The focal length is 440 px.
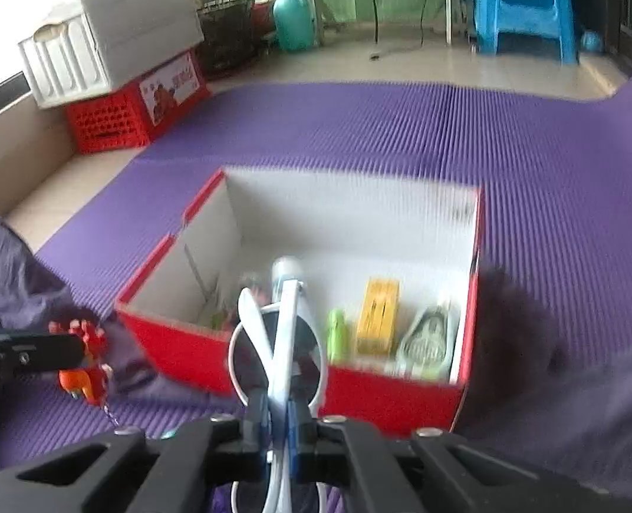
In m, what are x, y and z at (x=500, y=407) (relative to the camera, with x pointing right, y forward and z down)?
(0.151, 0.318, 0.118)

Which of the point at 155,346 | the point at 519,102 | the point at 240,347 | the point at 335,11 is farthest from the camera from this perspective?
the point at 335,11

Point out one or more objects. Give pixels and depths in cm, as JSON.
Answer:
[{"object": "yellow pack", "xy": [379, 321], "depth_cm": 38.6}, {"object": "purple ribbed mat", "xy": [406, 125], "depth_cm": 80.3}, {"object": "red crate", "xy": [135, 112], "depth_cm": 89.0}, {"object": "open red box", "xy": [382, 396], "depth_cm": 28.2}]

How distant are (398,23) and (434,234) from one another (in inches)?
57.93

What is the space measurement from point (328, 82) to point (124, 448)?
1.11m

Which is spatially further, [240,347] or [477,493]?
[240,347]

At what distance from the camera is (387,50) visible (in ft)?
4.31

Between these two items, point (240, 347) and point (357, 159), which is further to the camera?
point (357, 159)

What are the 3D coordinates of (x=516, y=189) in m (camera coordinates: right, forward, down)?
(0.298, 0.601, -0.104)

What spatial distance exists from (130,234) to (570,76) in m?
1.22

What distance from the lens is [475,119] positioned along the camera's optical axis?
80.5 centimetres

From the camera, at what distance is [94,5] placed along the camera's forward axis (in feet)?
2.30

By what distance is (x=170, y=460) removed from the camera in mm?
70

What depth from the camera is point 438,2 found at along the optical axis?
1.43 meters

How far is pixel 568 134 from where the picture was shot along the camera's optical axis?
0.73 metres

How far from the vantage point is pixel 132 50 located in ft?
2.75

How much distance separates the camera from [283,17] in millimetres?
1378

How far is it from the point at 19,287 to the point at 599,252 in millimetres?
692
